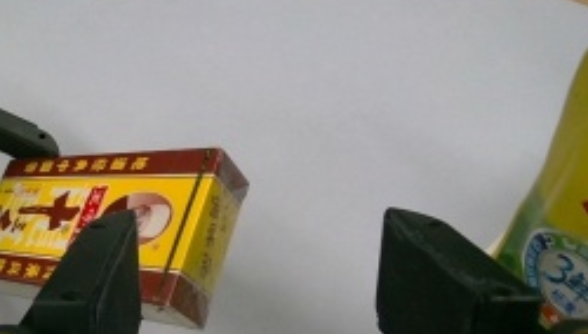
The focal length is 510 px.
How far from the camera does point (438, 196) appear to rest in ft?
1.086

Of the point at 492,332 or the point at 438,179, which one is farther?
the point at 438,179

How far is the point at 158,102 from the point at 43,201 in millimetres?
197

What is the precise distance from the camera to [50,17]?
454 millimetres

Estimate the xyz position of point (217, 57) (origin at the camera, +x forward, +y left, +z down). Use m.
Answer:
(0.415, 0.062, -0.087)

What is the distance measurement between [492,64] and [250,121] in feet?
0.589

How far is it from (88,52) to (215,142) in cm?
15.6

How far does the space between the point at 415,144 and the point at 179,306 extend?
23.8cm

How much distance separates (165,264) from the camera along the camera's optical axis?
161mm

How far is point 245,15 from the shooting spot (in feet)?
1.461

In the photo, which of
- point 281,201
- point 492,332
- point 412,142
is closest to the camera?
point 492,332

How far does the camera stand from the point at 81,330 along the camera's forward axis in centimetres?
6.3

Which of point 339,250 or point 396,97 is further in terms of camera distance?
point 396,97

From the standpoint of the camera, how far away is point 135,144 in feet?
1.180

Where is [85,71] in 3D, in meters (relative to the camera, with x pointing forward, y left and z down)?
(0.409, 0.172, -0.079)

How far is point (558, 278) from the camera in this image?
19.8 cm

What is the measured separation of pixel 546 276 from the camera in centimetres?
20.4

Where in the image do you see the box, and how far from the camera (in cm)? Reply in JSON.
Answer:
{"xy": [161, 186], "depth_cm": 18.1}
